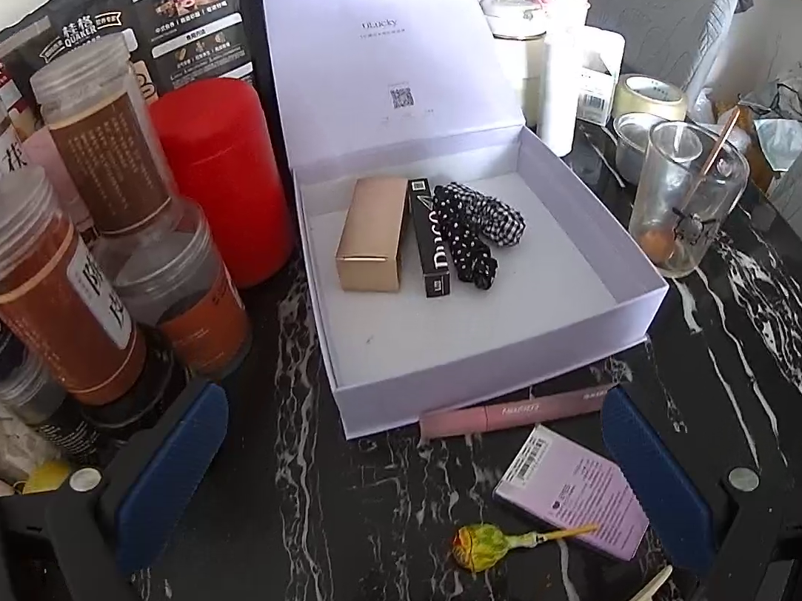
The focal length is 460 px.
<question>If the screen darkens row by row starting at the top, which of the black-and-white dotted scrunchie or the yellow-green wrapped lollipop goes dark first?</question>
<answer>the black-and-white dotted scrunchie</answer>
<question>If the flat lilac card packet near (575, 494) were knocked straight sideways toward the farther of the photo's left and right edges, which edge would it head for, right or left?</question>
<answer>left</answer>
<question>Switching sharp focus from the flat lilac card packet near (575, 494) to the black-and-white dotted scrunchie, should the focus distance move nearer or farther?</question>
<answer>farther</answer>
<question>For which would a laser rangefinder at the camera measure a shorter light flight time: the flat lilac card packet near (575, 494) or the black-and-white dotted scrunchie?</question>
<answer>the flat lilac card packet</answer>
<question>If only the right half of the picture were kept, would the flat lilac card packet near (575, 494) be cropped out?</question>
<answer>no</answer>
